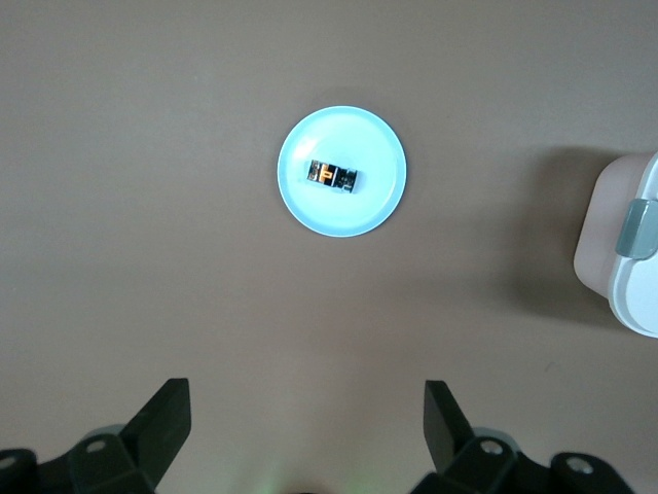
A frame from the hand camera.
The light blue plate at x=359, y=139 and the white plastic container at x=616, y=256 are 354 mm apart.
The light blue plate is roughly 184 mm across.
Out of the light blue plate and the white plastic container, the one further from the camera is the light blue plate.
